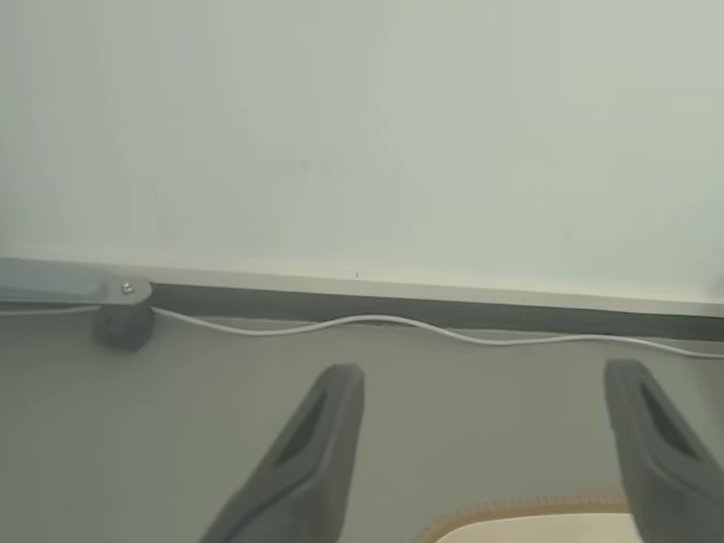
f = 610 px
<question>Could you figure out which of pixel (660, 277) and pixel (515, 109) is farther away? Tell me briefly.</question>
<answer>Pixel (660, 277), by depth.</answer>
<question>Next, the distance between pixel (324, 67) and pixel (613, 144). Answer in a sentence.</question>
<answer>The distance is about 30.9 cm.</answer>
<question>Need depth of pixel (613, 144) from the camera. Tell me briefly.</question>
<answer>Roughly 63.6 cm from the viewpoint.</answer>
<question>Which sits closer to the camera, pixel (437, 358) or pixel (324, 67), in this frame? Answer in a sentence.</question>
<answer>Pixel (324, 67) is nearer the lens.</answer>
<question>What depth would a depth sensor at the camera report for pixel (153, 14)? Tell me briefly.</question>
<answer>Roughly 60.3 cm.</answer>
<question>What is the direct line distance between pixel (660, 277) and pixel (401, 377)? Tell me briefly.</question>
<answer>Somewhere around 36.4 cm.</answer>
